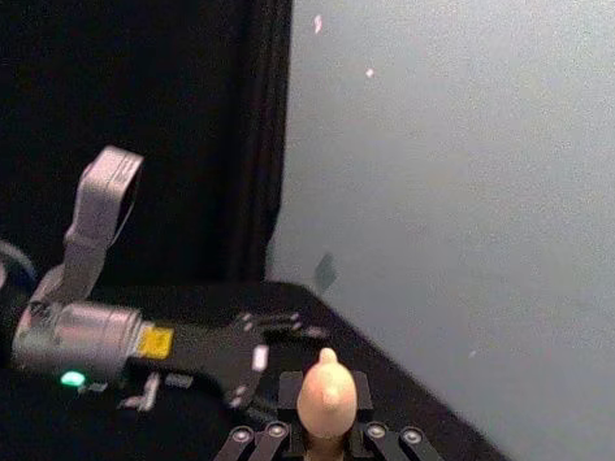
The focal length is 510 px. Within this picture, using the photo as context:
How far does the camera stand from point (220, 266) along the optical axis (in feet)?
3.395

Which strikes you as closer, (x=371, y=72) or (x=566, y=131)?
(x=566, y=131)

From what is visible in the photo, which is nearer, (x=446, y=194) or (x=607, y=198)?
(x=607, y=198)

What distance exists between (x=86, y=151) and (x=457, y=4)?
64.7 cm

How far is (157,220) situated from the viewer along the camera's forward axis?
97.4 centimetres

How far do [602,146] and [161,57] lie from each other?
2.384ft

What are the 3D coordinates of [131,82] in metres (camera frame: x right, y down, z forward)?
(-0.308, -0.260, 0.887)

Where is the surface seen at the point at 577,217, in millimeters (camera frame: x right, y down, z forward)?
(239, -12, 454)

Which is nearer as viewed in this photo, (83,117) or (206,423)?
(206,423)

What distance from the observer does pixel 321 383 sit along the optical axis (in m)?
0.137

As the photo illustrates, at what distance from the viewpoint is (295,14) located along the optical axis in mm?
937

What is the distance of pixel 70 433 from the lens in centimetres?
45.9

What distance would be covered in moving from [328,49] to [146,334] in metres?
0.612

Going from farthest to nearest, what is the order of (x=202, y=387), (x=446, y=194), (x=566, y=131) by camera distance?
(x=446, y=194) > (x=566, y=131) > (x=202, y=387)

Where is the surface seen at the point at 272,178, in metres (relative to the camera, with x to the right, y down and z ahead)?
(-0.068, -0.100, 0.986)

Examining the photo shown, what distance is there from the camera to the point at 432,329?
62.2 cm

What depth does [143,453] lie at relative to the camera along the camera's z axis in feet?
1.478

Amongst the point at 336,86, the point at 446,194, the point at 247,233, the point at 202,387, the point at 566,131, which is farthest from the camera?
the point at 247,233

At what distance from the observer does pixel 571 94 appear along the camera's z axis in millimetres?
457

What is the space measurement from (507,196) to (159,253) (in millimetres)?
686

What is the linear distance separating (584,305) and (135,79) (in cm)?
77.3

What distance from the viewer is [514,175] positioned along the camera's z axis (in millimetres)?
514

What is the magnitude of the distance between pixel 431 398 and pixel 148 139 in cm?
65.2
